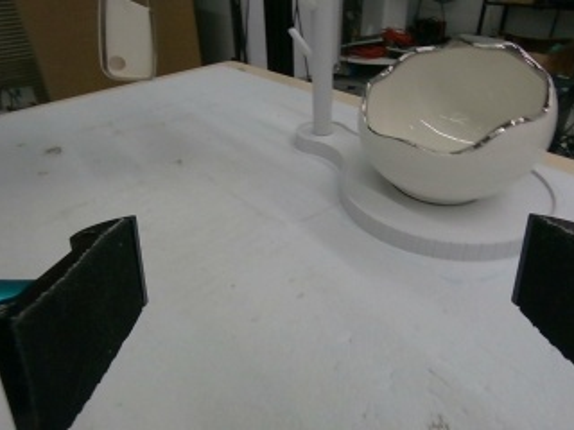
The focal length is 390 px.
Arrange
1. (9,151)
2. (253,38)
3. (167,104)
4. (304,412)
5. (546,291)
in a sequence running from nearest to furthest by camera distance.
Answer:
(546,291), (304,412), (9,151), (167,104), (253,38)

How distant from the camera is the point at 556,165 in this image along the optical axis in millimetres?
399

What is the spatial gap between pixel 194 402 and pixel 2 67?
234.3 centimetres

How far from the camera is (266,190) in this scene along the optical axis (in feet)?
1.15

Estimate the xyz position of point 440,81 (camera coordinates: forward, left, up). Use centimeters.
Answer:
(31.8, -12.6, 11.0)

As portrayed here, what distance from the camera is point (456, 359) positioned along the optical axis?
0.666 feet

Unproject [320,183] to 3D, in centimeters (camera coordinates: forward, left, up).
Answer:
(35.6, -3.0, 2.9)

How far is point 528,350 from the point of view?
205mm

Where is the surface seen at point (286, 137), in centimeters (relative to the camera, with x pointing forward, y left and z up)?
(44.5, 0.1, 8.9)

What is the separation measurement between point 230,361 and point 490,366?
0.441ft

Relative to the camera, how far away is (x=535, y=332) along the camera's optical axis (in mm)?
214

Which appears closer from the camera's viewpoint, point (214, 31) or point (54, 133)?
point (54, 133)

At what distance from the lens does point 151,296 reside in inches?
9.78

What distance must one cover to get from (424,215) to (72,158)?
36.8cm

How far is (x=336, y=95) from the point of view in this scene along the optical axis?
1.988 feet

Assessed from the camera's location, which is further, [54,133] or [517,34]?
[517,34]

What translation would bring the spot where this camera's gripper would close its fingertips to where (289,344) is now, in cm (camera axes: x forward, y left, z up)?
(10.2, 0.7, -6.5)

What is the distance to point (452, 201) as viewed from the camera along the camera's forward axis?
28.2cm

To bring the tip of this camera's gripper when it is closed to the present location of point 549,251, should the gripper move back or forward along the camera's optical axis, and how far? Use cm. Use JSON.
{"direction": "back", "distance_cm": 3.6}

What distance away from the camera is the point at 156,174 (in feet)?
1.26

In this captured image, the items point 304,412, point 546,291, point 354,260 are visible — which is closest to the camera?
point 546,291

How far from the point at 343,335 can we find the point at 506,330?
9.1 cm

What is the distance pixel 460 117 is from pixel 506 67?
0.176 ft

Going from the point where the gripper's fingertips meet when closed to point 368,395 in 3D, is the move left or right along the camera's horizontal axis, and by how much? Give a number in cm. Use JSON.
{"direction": "right", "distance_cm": 3.1}

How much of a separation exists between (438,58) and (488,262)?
0.17 m

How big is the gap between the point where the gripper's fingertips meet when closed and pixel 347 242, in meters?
0.18
